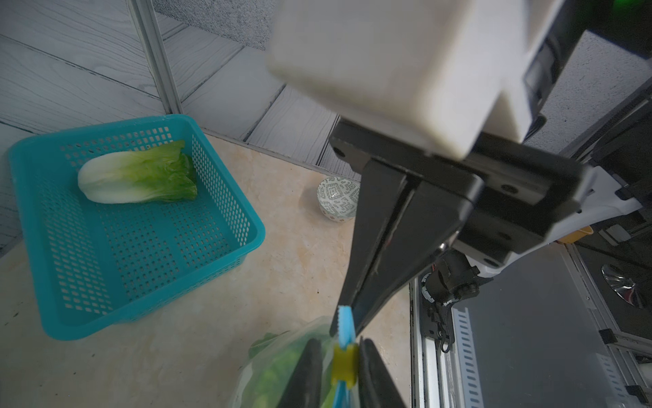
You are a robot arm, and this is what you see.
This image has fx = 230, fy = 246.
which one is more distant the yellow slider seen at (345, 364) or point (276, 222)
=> point (276, 222)
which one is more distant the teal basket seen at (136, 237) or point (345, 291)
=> the teal basket seen at (136, 237)
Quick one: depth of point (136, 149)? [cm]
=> 44.0 centimetres
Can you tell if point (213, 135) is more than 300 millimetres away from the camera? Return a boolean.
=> true
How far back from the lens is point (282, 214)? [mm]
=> 513 millimetres
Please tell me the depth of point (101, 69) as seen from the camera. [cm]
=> 43.4 centimetres
